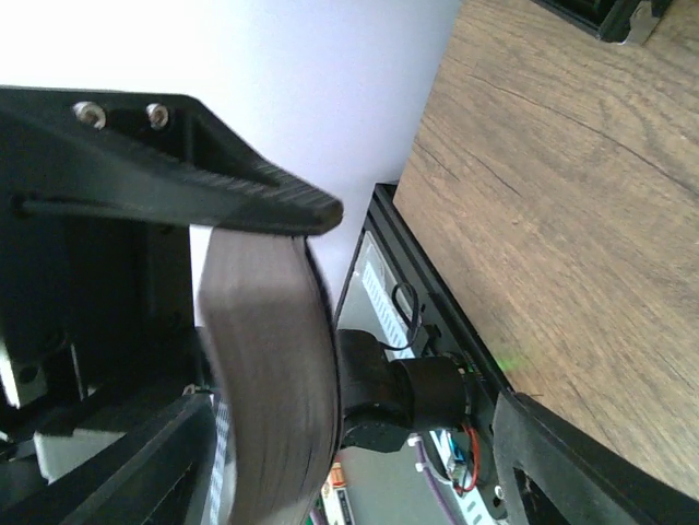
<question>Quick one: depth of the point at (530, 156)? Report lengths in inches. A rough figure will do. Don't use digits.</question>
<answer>thirteen inches</answer>
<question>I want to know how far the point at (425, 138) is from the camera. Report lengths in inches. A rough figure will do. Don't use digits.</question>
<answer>eighteen inches</answer>
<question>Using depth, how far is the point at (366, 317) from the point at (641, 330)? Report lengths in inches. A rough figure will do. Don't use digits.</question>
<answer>sixteen inches</answer>
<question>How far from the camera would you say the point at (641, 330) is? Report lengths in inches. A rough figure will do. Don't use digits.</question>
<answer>nine inches</answer>
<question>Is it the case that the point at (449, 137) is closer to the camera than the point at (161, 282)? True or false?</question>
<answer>false</answer>
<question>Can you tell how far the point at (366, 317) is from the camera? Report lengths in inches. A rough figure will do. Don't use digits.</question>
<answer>twenty-four inches</answer>
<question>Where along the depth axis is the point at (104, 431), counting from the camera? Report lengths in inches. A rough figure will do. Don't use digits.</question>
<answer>four inches</answer>
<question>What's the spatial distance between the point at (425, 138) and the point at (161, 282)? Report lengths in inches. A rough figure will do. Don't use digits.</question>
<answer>fifteen inches</answer>
